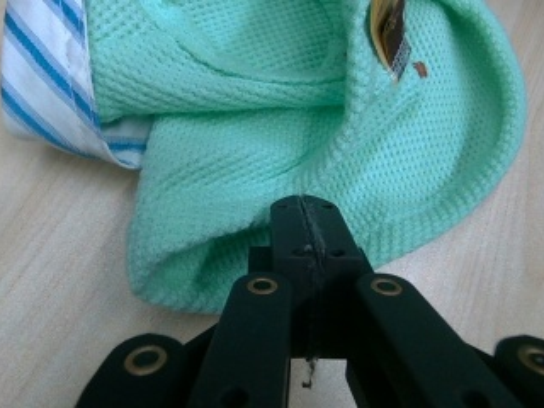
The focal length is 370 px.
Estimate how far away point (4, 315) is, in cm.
10.0
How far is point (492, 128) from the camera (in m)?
0.117
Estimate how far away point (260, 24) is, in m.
0.111
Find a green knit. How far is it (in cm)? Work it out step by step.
Location: (249, 128)
Edges: (143, 157), (512, 157)
Apparent span = 512 − 143 = 369 px
Real span ≈ 10.8 cm
Distance from the camera = focal length × real span / apparent span = 370 × 10.8 / 369 = 10.8 cm
